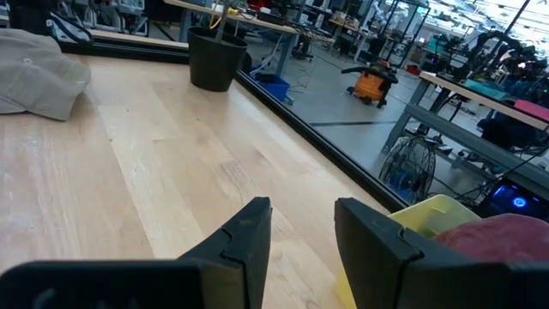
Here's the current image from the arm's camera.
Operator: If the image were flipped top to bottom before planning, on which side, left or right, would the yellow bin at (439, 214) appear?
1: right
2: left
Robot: 1
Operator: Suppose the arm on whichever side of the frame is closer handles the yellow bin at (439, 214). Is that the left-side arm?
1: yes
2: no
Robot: 2
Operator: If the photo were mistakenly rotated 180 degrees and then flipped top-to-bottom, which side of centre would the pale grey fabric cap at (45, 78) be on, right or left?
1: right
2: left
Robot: 1
